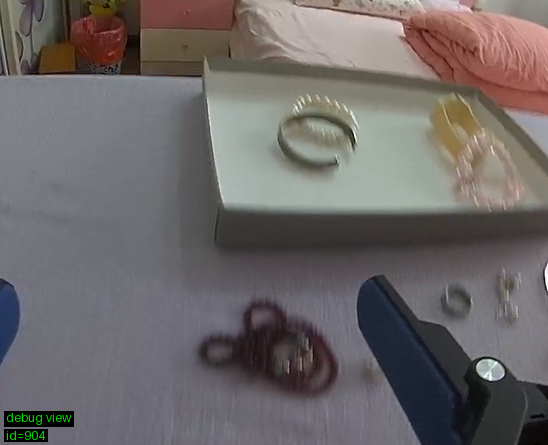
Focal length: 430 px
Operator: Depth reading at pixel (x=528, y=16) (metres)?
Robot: 2.417 m
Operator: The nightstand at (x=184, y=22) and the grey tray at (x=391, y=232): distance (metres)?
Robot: 1.805 m
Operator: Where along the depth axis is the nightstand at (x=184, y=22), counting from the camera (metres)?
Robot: 1.751 m
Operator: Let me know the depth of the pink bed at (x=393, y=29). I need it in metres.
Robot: 1.650 m
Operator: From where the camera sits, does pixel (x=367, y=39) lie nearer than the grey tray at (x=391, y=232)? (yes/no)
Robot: No
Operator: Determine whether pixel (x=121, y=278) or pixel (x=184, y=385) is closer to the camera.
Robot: Pixel (x=184, y=385)
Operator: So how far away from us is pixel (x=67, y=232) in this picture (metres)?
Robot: 0.240 m
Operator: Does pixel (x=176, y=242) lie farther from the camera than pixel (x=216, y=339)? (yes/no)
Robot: Yes
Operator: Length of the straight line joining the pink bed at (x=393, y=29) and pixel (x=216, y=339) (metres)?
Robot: 1.774 m
